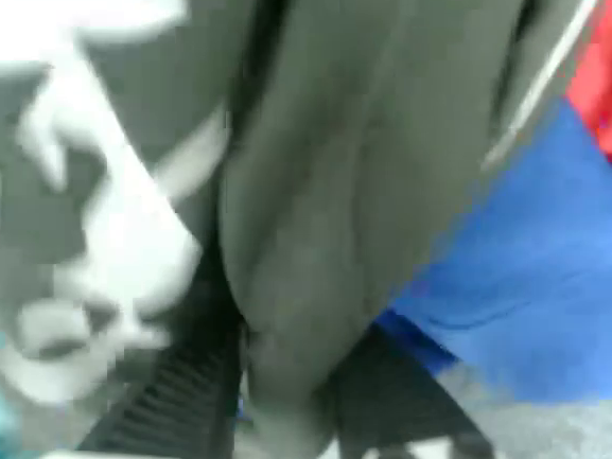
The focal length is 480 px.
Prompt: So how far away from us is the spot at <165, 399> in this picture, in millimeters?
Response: 92 mm

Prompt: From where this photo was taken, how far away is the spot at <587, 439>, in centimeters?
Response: 21.9 cm

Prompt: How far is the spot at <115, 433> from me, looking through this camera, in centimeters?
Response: 8.2 cm

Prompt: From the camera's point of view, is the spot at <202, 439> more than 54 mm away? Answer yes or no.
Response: Yes

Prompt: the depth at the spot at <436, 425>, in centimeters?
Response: 8.4 cm

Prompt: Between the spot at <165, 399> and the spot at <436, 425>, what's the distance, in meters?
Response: 0.050 m

